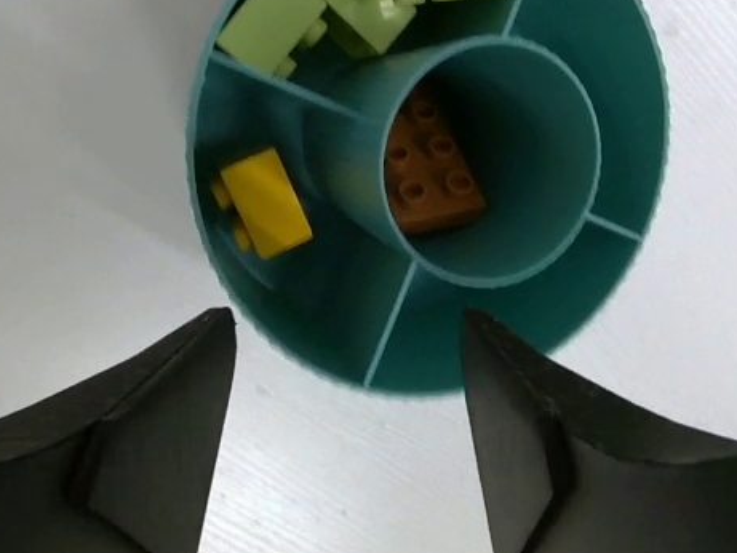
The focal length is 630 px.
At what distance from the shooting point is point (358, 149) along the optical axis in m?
0.16

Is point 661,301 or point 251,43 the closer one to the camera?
point 251,43

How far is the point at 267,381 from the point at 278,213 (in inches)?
4.20

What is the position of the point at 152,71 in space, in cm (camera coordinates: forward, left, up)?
(23.5, 8.2, 7.8)

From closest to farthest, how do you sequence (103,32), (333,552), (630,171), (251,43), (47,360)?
(251,43), (630,171), (103,32), (47,360), (333,552)

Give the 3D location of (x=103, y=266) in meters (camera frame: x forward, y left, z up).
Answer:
(0.248, 0.106, 0.004)

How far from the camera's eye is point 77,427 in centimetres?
8.0

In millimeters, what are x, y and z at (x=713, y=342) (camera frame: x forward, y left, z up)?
(354, -196, -37)

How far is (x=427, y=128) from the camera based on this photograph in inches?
8.00

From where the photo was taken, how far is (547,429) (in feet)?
0.26

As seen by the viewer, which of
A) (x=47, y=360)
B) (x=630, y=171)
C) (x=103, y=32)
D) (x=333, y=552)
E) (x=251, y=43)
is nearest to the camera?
(x=251, y=43)

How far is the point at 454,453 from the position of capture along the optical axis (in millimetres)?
321

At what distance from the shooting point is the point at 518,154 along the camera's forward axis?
0.19 meters

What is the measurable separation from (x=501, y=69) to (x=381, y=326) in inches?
3.11

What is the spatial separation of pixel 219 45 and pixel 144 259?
0.11m

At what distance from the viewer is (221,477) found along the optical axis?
0.29 m

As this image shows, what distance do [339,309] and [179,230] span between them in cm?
8.0

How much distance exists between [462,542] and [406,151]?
234 millimetres

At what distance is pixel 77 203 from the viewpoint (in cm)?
23.9

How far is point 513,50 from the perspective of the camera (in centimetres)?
14.9

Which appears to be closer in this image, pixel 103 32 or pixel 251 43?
pixel 251 43

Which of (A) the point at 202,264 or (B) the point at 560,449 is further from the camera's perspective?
(A) the point at 202,264

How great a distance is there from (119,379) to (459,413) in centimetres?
23.7
